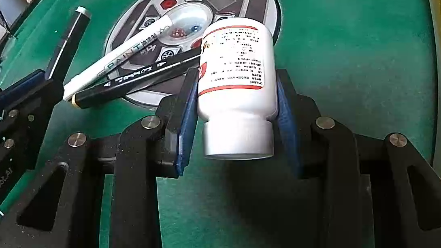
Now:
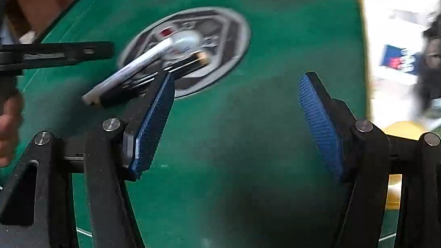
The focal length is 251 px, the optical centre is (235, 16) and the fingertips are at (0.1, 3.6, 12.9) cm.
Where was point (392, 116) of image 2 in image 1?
out of view
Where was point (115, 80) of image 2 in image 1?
[96, 71]
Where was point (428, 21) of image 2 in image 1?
out of view
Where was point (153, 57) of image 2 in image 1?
[147, 40]
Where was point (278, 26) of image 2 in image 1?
[315, 4]
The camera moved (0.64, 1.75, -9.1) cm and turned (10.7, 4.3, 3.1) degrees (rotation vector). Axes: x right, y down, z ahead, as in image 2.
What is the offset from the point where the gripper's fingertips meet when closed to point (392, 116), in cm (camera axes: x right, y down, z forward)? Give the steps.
Same point in image 1: out of view, so can't triangulate
Estimated depth ≈ 14.2 cm
Right of the camera ≈ 11.1 cm
Down from the camera ≈ 7.0 cm
Offset = (right, down, depth) - fingertips = (11.1, 7.0, 14.2) - (0.1, 3.6, 12.9) = (11.0, 3.4, 1.3) cm
Is that point where the fingertips would close? no
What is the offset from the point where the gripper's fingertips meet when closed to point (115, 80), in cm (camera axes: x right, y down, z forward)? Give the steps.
Same point in image 1: (96, 71)
Lens distortion: significant, but it mostly cancels in the depth
Without the rotation = (96, 71) rotated by (-10.7, -4.3, -3.1) degrees = (65, 136)
Shift in y = 136 - 80 = 56 px
Pixels from centre = 136 - 16 = 120 px
Depth = (focal length × move down - pixels from centre × move ahead) / shift = (251 × 1.75 - 120 × (-9.1)) / 56 = (439.25 - (-1092)) / 56 = 1531.25 / 56 = 27.3 cm
Right of the camera ≈ -14.6 cm
Down from the camera ≈ 7.7 cm
Offset = (right, down, depth) - fingertips = (-14.6, 7.7, 27.3) - (0.1, 3.6, 12.9) = (-14.7, 4.1, 14.4) cm
Is that point where the fingertips would close? no
